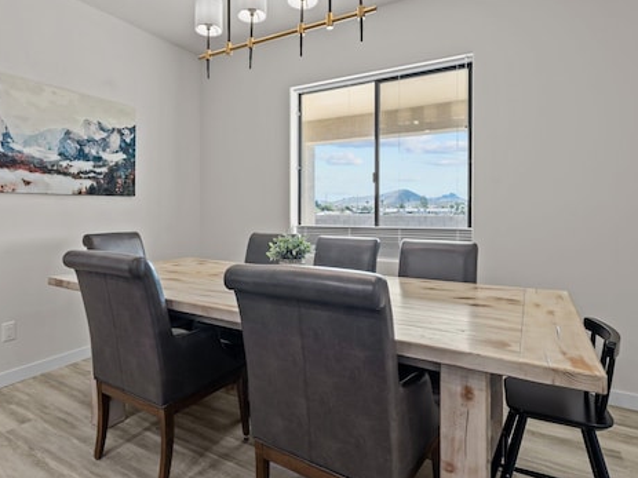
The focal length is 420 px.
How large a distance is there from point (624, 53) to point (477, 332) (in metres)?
2.23

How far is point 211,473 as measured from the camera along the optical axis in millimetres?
1841

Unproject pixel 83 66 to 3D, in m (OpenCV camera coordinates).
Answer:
(-1.82, -1.33, 3.05)

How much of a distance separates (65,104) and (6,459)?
2.31m

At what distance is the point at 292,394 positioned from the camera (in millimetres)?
1292

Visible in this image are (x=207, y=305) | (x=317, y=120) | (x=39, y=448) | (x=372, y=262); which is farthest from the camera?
(x=317, y=120)

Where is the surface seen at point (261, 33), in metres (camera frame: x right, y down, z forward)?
(-0.53, -1.84, 3.66)

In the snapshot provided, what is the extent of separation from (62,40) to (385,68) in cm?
242

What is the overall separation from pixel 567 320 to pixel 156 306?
4.78ft

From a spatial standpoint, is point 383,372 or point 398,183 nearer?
point 383,372

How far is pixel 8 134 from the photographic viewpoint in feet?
8.46

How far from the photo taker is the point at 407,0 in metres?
3.13

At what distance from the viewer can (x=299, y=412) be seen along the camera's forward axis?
130cm

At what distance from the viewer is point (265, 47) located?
3800 mm

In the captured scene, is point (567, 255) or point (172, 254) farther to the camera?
point (172, 254)

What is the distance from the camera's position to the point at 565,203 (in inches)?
107

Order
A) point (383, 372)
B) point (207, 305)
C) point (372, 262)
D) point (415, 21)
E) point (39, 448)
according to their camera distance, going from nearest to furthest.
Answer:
point (383, 372), point (207, 305), point (39, 448), point (372, 262), point (415, 21)

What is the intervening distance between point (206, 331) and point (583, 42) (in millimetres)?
2763

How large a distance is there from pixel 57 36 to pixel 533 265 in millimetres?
3670

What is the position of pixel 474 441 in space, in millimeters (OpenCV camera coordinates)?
(442, 579, 1261)

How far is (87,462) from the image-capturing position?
6.13 feet

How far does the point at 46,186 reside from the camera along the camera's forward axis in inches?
111

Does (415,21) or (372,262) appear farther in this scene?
(415,21)
